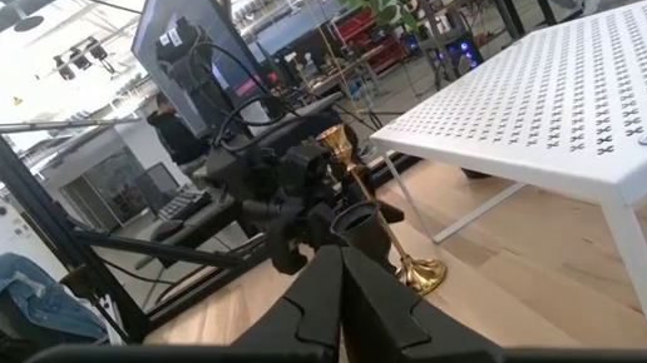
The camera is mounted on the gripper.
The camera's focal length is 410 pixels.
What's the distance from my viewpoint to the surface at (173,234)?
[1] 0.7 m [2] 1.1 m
[2]
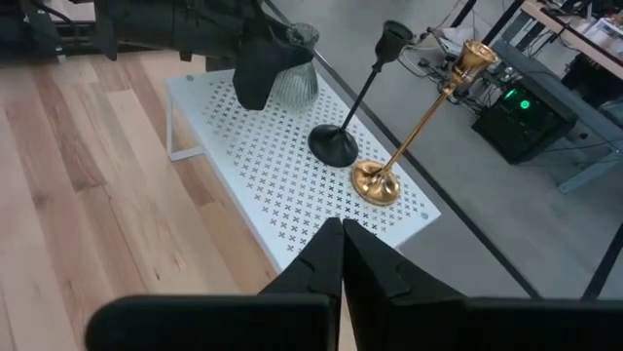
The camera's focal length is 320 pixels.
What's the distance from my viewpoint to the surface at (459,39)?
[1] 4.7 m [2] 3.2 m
[2]
